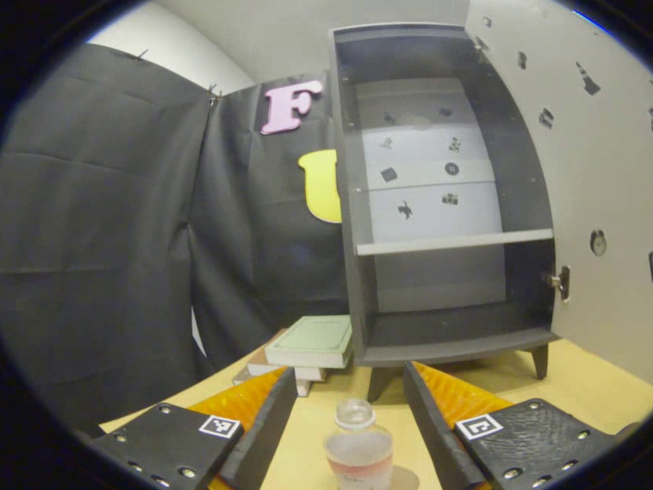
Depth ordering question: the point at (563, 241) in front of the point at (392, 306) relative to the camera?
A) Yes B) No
A)
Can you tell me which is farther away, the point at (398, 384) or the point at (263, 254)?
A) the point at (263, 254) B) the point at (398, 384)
A)
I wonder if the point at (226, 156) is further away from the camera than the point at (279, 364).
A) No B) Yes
B)
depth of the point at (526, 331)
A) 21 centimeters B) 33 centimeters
B)
